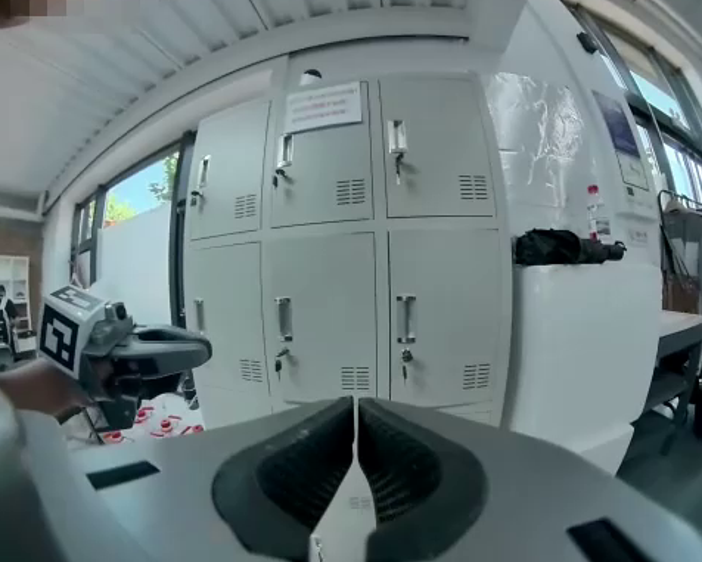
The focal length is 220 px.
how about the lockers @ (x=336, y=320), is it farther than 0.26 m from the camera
Yes.

